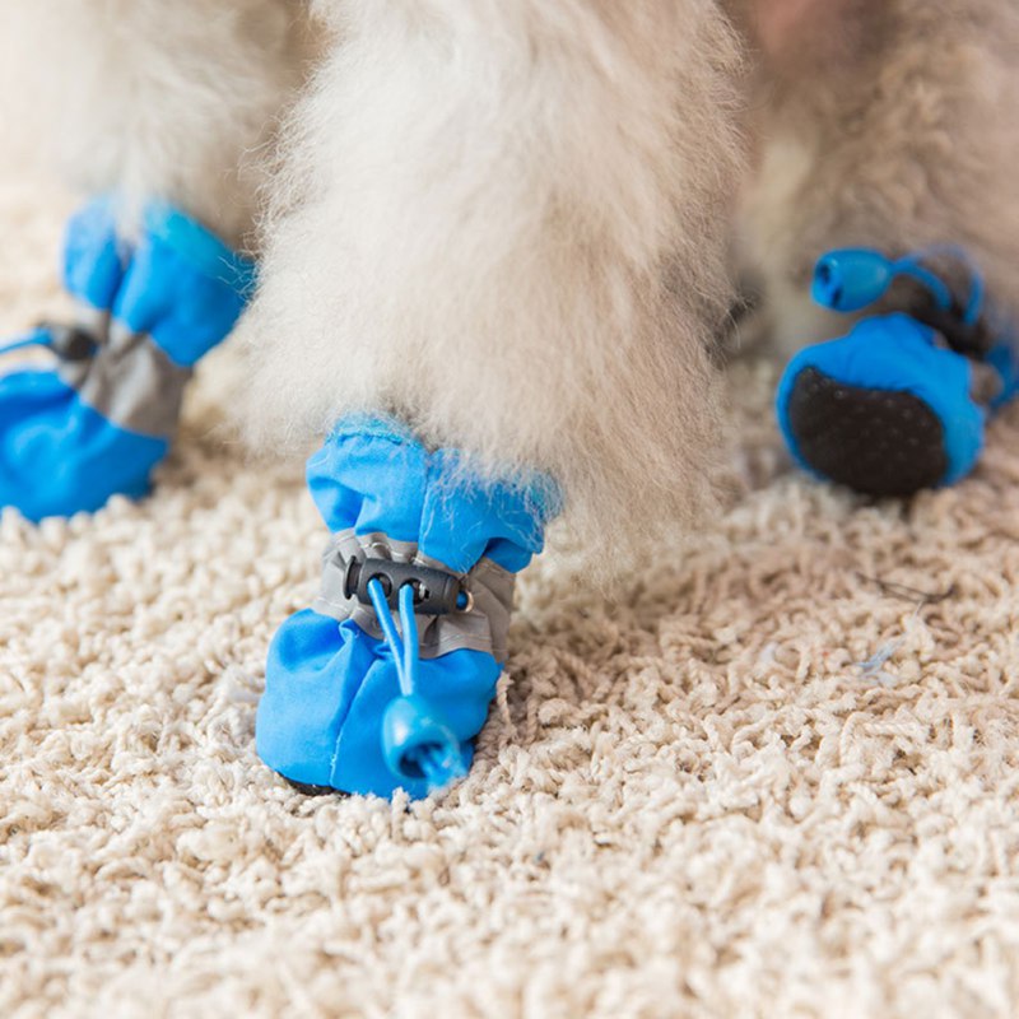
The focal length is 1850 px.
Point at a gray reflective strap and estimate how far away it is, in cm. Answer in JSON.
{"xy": [429, 627], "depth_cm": 39.3}
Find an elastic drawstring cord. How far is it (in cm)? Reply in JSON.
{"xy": [410, 710], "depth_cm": 37.0}
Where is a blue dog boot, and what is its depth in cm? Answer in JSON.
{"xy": [419, 578], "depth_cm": 38.9}
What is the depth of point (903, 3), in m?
0.466
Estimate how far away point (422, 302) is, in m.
0.372
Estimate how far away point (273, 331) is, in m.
0.406
